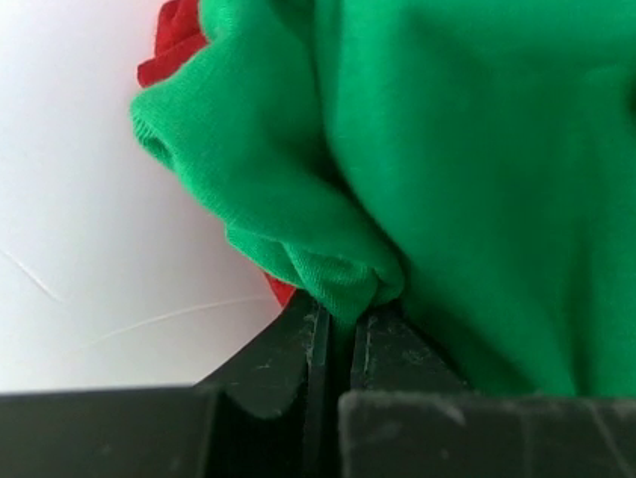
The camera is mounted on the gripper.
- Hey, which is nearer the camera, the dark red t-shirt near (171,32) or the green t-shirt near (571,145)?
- the green t-shirt
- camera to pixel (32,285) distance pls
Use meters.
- 0.174 meters
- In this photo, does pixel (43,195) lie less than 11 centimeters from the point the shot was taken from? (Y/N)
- N
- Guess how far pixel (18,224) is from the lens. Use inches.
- 6.7 inches
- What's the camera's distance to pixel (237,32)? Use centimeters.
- 11.5 centimeters
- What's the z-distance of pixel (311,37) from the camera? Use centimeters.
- 12.3 centimeters
